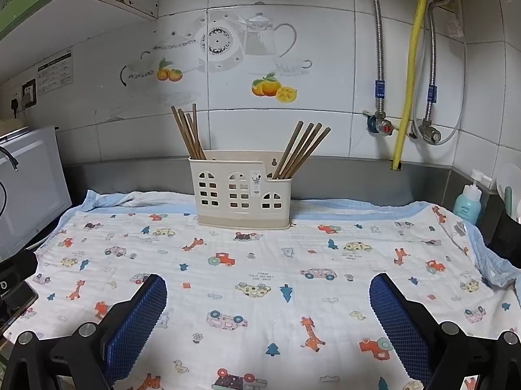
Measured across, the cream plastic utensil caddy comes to 18.8 centimeters.
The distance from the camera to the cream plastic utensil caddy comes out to 47.0 centimeters.
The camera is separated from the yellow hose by 37.4 centimeters.
